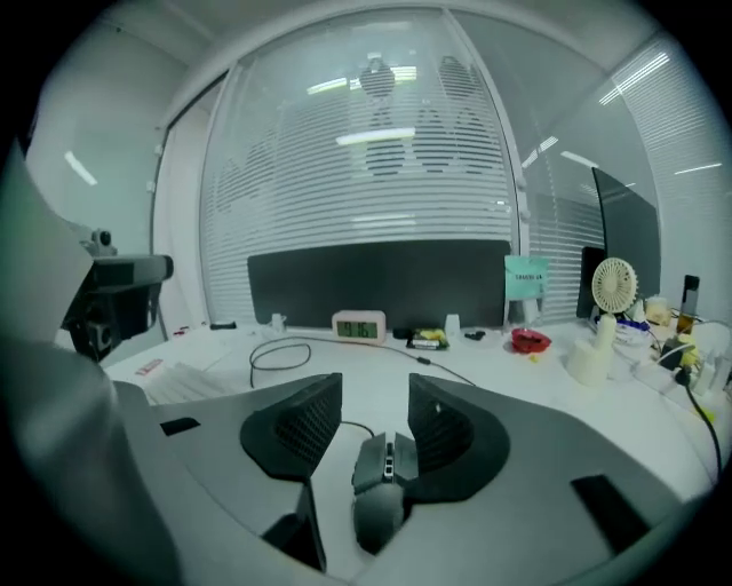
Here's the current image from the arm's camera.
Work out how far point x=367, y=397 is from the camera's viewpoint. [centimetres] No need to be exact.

25 cm

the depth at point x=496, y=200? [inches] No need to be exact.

16 in

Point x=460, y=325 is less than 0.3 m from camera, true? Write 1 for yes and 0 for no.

0

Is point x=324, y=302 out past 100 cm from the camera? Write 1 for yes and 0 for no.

0

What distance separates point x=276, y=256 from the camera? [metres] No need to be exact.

0.49 m

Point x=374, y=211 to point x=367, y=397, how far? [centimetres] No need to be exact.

48 cm

